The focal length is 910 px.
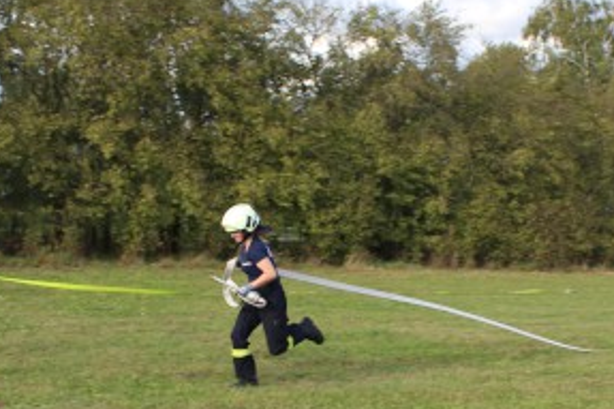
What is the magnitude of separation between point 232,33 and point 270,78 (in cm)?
177

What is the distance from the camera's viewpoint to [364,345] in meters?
11.2

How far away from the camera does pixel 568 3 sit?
49300 mm

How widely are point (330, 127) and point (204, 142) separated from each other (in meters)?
3.81

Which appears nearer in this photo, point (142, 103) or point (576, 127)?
point (142, 103)

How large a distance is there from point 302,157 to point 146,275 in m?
6.43

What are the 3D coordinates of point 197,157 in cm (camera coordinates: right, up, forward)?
(-285, 121, 2439)

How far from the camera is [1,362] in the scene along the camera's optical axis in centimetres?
922

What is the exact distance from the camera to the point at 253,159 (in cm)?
2473

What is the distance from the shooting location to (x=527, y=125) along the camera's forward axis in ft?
91.7

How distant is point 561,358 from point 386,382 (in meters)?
2.80

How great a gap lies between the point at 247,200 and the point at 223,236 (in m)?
1.30

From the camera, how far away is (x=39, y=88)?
23.7 metres

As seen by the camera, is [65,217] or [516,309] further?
[65,217]

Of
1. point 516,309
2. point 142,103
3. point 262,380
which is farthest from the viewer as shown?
point 142,103

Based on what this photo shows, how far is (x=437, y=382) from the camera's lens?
8.76m

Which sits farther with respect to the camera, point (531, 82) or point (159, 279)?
point (531, 82)

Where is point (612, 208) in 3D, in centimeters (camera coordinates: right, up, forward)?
(994, -14, 2943)

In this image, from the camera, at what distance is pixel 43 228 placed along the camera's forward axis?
23657mm

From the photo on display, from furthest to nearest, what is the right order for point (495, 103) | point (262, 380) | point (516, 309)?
point (495, 103) > point (516, 309) > point (262, 380)

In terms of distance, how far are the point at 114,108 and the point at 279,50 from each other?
5.24 m

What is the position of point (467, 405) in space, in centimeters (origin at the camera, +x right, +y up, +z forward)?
(137, -172, 766)

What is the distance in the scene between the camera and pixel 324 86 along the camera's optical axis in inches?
1068
